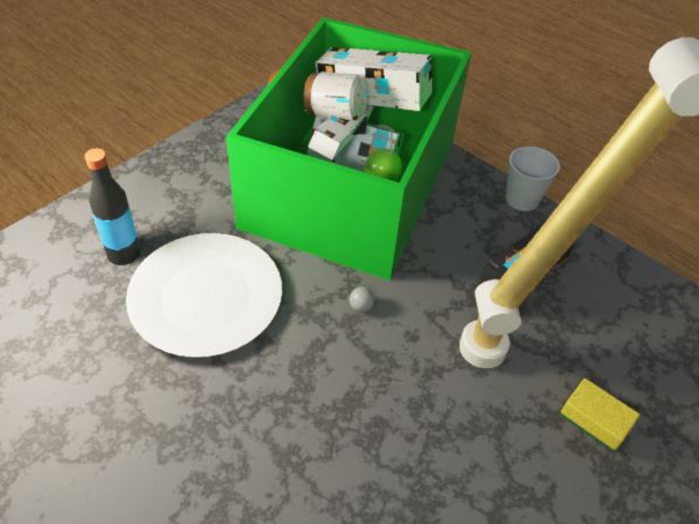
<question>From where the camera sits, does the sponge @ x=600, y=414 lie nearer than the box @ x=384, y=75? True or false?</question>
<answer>true</answer>
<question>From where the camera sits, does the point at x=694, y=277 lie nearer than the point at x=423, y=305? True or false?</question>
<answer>false</answer>
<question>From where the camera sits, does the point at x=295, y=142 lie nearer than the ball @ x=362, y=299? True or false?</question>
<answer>false</answer>
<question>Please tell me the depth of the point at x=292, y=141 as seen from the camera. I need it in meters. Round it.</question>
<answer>1.4 m</answer>
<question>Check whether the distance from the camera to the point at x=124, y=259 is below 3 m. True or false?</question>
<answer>true</answer>
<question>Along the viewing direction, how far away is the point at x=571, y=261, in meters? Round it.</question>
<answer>1.2 m</answer>
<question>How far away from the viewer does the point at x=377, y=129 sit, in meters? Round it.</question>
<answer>1.3 m</answer>
